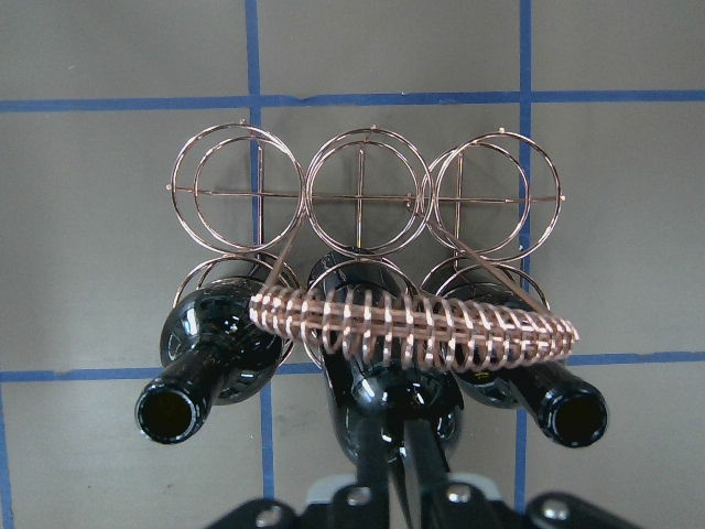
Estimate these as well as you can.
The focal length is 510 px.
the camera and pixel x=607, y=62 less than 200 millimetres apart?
no

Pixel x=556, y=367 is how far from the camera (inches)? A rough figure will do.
roughly 9 inches

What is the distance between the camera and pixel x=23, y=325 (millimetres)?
roughly 454 millimetres

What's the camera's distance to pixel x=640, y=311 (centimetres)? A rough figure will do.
roughly 47 centimetres

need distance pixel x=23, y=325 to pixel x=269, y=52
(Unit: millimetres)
roughly 326 millimetres

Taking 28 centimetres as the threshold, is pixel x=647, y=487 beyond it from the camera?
yes

